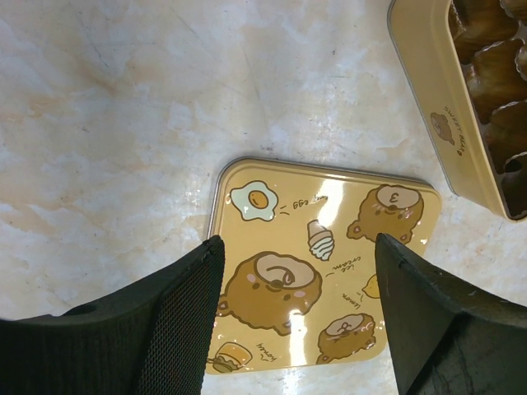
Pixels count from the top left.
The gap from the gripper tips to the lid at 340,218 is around 12.5 cm.
